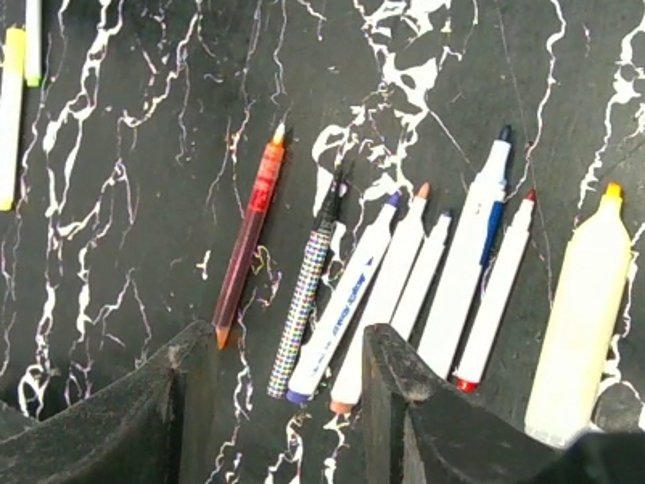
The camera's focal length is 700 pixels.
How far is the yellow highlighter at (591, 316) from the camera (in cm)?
24.8
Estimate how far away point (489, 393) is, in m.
0.29
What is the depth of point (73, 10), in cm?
44.9
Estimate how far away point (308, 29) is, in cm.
35.1
